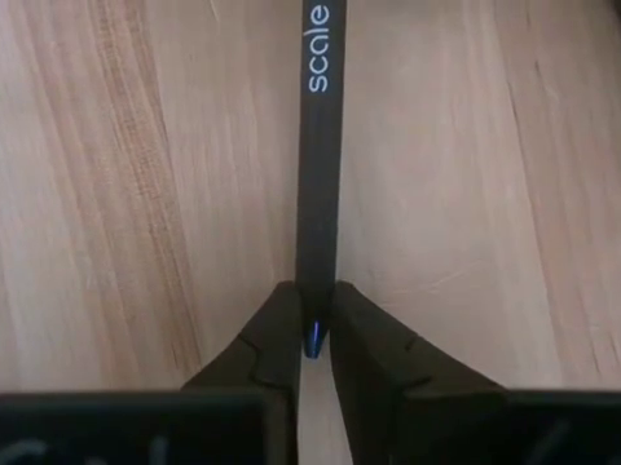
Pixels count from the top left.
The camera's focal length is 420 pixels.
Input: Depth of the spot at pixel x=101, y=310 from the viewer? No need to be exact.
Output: Depth: 4 in.
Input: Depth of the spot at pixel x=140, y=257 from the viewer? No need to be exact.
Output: Depth: 4 in.
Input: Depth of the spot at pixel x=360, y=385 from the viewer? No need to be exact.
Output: Depth: 3 in.
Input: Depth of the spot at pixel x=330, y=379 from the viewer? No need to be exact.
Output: Depth: 4 in.
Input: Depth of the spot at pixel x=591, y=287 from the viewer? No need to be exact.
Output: Depth: 4 in.
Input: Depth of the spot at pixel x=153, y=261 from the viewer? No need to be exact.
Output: Depth: 4 in.
